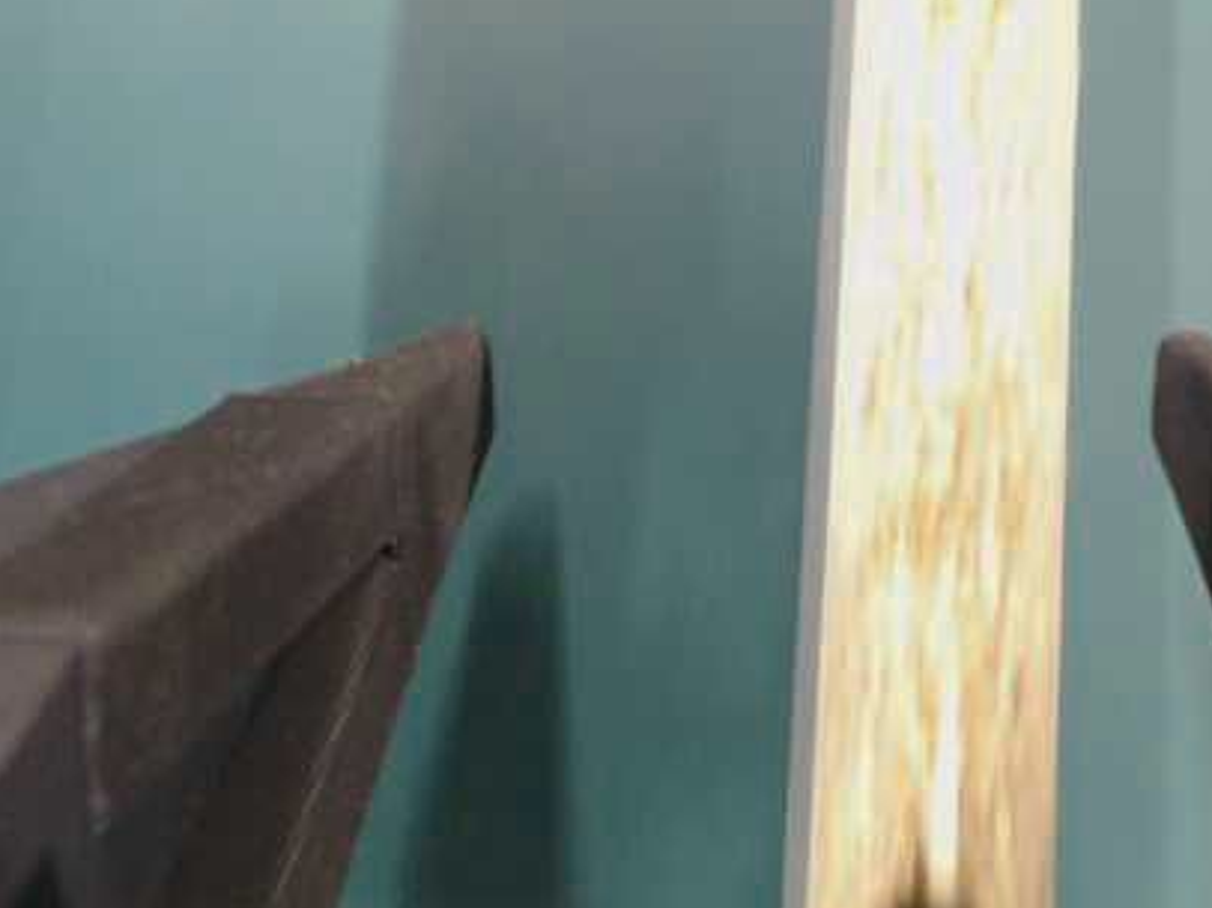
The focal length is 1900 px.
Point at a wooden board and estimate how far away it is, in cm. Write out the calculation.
Position in the image: (944, 285)
Edge pixels: (838, 262), (1070, 269)
Apparent size = √((1070 − 838)² + (269 − 262)²) = 232 px
Physical size ≈ 1.7 cm
Distance from the camera = focal length × physical size / apparent size = 1900 × 1.7 / 232 = 13.9 cm
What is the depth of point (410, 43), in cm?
18.9
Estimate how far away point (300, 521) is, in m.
0.105
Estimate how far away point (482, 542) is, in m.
0.181
